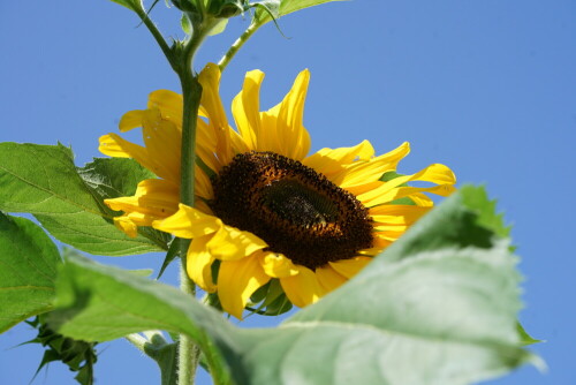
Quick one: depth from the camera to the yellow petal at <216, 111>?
I'd estimate 66.2 cm.
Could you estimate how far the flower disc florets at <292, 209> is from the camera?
Maybe 69.5 cm.
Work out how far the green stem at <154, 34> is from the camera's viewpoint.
The green stem at <154, 34> sits about 58.9 cm away.
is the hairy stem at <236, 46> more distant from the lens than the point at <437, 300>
Yes
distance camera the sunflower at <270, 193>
That's 69.5 cm.
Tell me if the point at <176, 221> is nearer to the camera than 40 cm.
No
